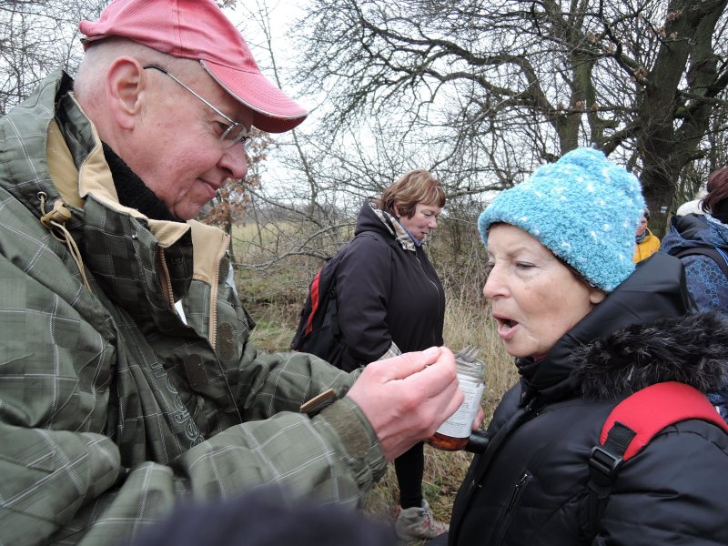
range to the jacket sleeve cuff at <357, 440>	65.5 cm.
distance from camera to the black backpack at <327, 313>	164.5 cm.
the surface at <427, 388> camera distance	71.2 cm.
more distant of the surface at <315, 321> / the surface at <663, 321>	The surface at <315, 321>.
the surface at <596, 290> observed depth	89.7 cm.
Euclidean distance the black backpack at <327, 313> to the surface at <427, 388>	95.1 cm.
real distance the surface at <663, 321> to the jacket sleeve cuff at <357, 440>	45.8 cm.
